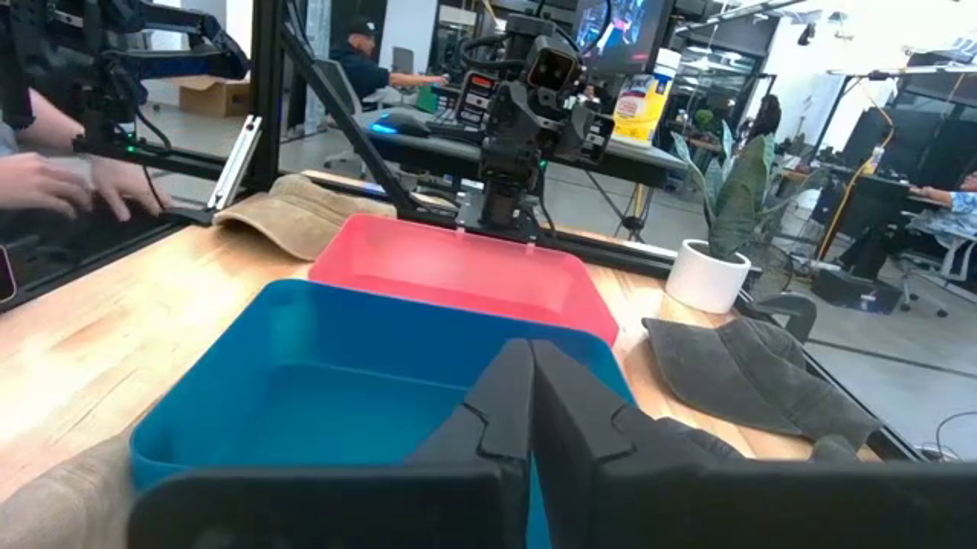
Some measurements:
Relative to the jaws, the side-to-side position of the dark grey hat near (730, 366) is 21.8 cm right.
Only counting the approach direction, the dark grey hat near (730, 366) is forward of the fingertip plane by 30.6 cm.
